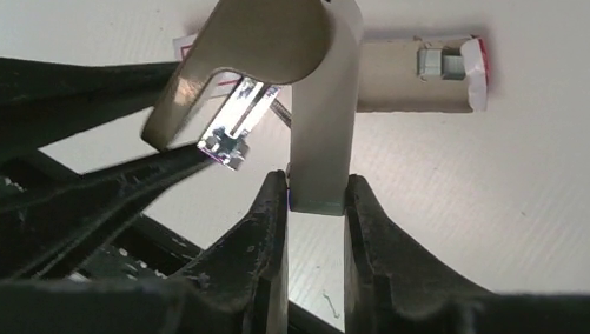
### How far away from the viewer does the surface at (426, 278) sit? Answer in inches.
Maybe 3.0 inches.

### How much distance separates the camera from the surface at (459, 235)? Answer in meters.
The camera is 0.289 meters from the surface at (459, 235).

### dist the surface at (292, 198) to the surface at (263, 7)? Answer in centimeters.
It comes to 4.8 centimeters.

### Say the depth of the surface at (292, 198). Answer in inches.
The camera is 5.1 inches from the surface at (292, 198).

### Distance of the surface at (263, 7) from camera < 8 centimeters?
No

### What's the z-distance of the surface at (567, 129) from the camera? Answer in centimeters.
It's about 24.4 centimeters away.

